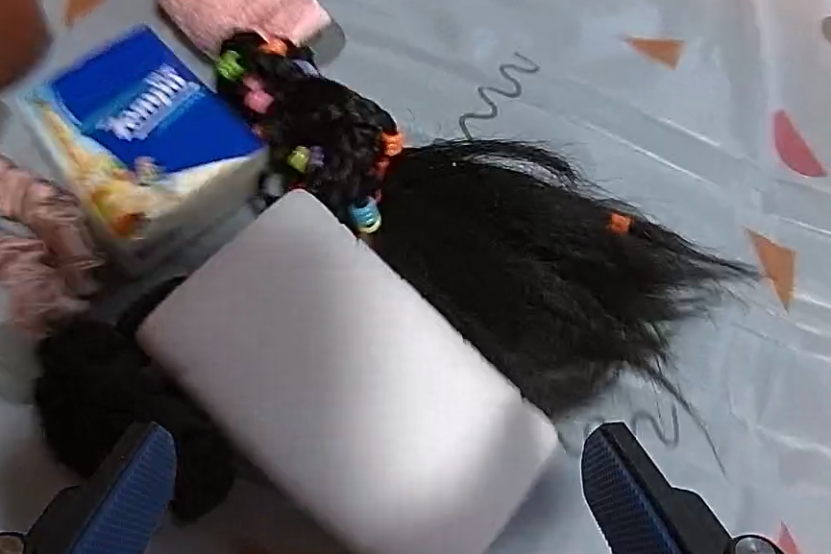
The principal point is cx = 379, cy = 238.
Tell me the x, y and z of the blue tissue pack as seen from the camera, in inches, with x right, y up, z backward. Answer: (-2.7, 1.4, -6.2)
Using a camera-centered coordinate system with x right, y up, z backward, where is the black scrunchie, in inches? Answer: (-2.7, -1.3, -5.0)
